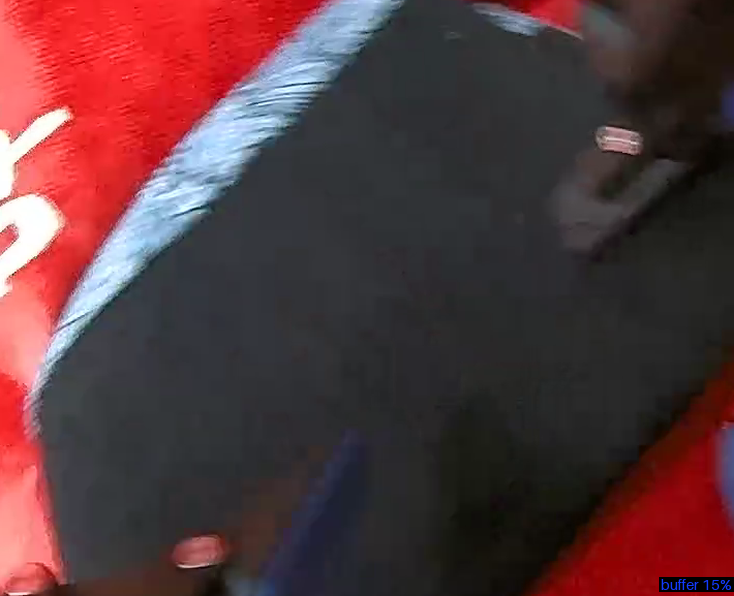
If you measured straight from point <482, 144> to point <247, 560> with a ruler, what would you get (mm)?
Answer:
About 124 mm apart.
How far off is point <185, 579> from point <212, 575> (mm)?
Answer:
About 4 mm.
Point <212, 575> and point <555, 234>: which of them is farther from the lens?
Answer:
Point <555, 234>.
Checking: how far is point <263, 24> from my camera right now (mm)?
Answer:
Somewhere near 219 mm.
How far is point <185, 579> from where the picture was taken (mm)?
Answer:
86 mm, roughly.
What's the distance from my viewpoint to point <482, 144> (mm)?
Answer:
Estimated at 169 mm.
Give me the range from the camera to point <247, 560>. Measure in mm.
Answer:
About 89 mm.
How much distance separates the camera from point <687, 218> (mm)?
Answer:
The camera is 137 mm from point <687, 218>.
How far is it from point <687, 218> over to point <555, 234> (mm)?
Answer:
roughly 33 mm
